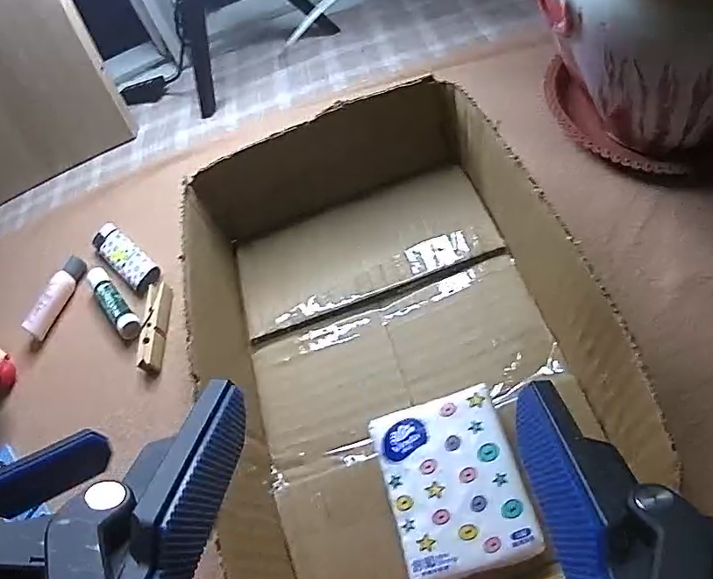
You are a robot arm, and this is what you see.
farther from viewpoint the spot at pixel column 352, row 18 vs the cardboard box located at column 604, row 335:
The spot at pixel column 352, row 18.
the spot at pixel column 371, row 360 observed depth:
27.4 cm.
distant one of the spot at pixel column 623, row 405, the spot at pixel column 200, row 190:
The spot at pixel column 200, row 190.
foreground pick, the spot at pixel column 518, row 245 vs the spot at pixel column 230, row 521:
The spot at pixel column 230, row 521.
